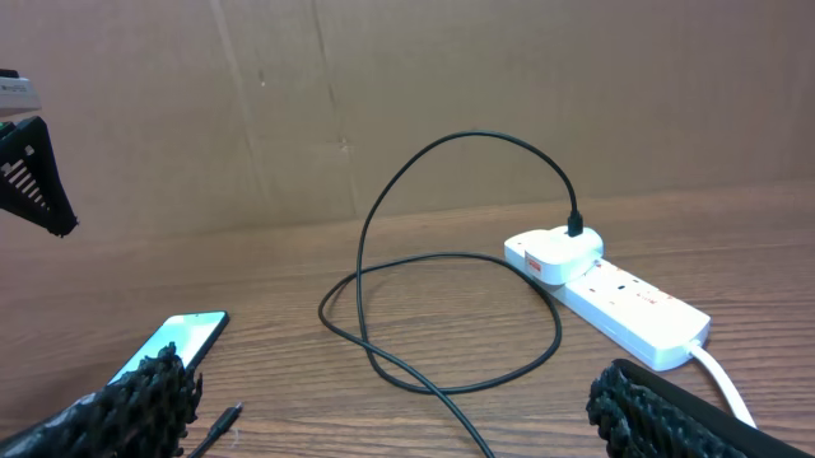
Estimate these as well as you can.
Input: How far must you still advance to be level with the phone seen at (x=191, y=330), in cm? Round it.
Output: 28
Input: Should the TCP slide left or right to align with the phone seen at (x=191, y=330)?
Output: left
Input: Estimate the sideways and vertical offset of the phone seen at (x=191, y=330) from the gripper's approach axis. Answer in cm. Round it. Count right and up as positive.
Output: [-23, -21]
